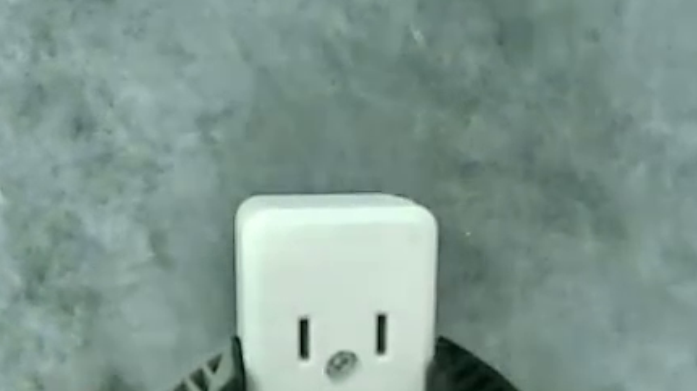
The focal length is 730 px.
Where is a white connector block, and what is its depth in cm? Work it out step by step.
Location: (335, 269)
Edges: (246, 369), (426, 369)
Apparent span = 426 − 246 = 180 px
Real span ≈ 2.8 cm
Distance = focal length × real span / apparent span = 730 × 2.8 / 180 = 11.4 cm
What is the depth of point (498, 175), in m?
0.13
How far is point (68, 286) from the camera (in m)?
0.12
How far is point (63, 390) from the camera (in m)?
0.12
